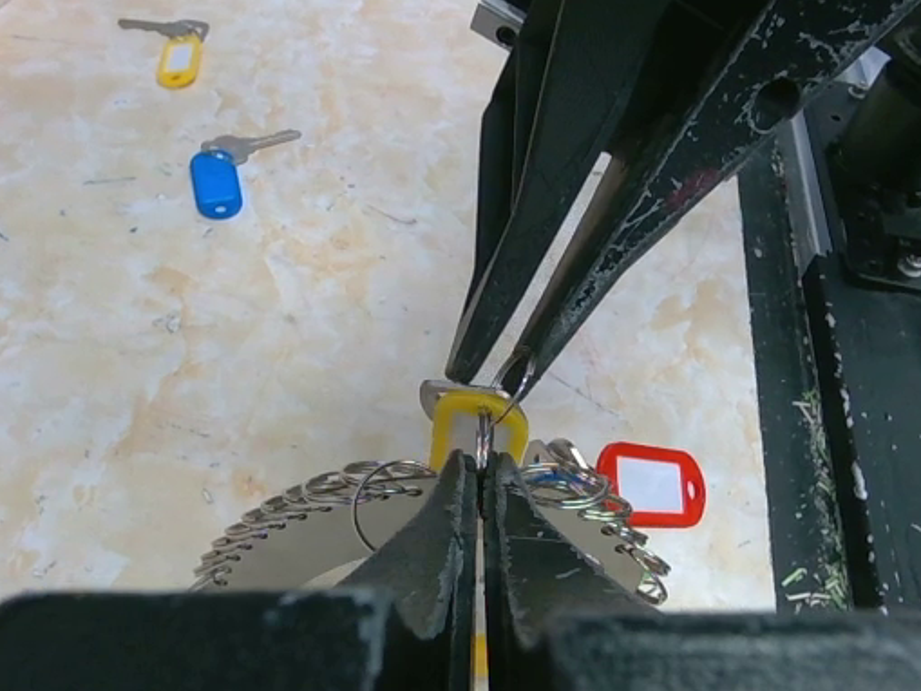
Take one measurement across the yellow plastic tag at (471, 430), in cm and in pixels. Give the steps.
Physical span ≈ 2.2 cm
Endpoints: (433, 430), (527, 430)
Span in the image = 527 − 433 = 94 px
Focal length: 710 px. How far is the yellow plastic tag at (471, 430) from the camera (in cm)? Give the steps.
Distance = focal length × physical span / span in the image = 710 × 2.2 / 94 = 16.6 cm
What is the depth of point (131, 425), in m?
0.275
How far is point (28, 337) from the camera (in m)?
0.292
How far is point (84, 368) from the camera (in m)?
0.287
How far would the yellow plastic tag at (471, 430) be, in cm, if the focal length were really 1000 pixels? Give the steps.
Distance = focal length × physical span / span in the image = 1000 × 2.2 / 94 = 23.4 cm
